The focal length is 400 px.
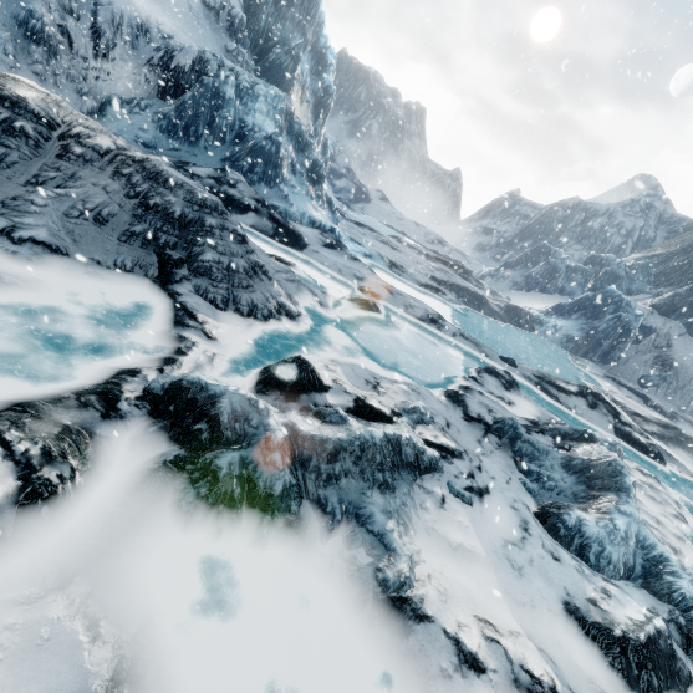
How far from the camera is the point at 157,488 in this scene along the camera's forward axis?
3.57 meters

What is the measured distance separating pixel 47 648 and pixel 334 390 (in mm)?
4417

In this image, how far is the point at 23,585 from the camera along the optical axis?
2.55 metres

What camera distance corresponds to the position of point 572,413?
14.5 m

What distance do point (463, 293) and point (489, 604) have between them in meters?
24.0

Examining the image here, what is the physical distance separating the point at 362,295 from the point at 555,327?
25.4 meters

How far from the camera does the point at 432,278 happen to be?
27.9 m

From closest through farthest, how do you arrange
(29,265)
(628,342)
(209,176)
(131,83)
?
(29,265)
(209,176)
(131,83)
(628,342)

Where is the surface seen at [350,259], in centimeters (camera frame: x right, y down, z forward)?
(13, -371, 1723)

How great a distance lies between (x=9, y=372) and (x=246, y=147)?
18.3 metres

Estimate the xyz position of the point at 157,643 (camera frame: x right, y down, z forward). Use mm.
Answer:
(-1331, 2091, 2679)

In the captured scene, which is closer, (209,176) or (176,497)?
(176,497)

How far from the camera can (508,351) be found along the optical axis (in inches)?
817

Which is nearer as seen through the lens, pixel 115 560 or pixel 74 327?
pixel 115 560

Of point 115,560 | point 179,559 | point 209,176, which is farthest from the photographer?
point 209,176

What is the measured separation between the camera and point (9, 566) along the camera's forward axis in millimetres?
2662

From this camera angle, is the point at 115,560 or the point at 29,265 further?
the point at 29,265

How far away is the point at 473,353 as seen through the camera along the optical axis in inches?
595

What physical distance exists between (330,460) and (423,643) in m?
1.96

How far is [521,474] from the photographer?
7421 millimetres

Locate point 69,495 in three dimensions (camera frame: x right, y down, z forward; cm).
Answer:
(-225, 121, 311)

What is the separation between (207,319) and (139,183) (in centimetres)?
386

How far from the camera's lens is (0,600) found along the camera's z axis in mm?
2435
